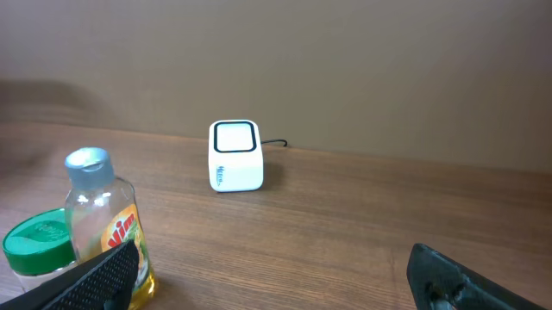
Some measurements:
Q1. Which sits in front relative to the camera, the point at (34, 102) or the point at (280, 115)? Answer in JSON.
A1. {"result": "point at (280, 115)"}

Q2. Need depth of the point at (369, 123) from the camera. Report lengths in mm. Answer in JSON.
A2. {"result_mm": 594}

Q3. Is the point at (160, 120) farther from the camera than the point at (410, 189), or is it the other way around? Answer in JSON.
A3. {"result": "point at (160, 120)"}

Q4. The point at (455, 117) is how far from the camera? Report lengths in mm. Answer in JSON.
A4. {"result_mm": 553}

